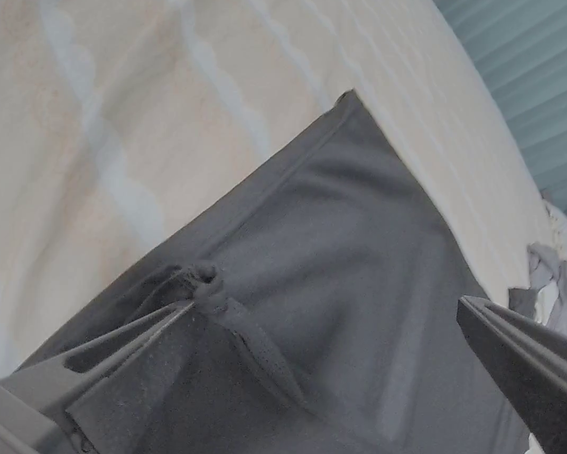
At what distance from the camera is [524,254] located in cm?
47.3

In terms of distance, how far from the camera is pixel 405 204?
21.6cm

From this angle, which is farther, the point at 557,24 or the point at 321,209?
the point at 557,24

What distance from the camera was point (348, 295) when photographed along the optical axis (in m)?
0.162

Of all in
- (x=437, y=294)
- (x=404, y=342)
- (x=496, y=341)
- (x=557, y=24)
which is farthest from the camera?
(x=557, y=24)

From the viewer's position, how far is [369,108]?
0.751 feet

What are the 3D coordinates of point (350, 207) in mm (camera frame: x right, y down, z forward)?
(44, -12, 177)

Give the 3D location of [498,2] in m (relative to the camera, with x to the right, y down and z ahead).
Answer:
(1.021, -1.052, 0.768)

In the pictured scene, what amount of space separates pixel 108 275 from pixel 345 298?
4.78 inches

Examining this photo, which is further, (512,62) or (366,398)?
(512,62)

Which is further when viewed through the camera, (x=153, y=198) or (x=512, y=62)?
(x=512, y=62)

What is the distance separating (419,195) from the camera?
0.749ft

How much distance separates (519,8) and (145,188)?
165.6 cm

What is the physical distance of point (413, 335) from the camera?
0.613ft

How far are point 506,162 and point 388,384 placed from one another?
0.759 m

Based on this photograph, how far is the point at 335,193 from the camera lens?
0.171m

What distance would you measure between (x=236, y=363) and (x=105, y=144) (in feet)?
0.356

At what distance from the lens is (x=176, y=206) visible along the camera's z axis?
121 millimetres

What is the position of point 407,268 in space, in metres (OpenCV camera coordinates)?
(0.094, 0.035, 0.199)

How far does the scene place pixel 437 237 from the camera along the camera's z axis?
0.774 ft

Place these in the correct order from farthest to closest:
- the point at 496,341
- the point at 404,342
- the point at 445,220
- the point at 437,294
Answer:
1. the point at 445,220
2. the point at 437,294
3. the point at 404,342
4. the point at 496,341

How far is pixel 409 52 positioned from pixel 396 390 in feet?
1.448

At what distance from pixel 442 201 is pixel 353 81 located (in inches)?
6.43
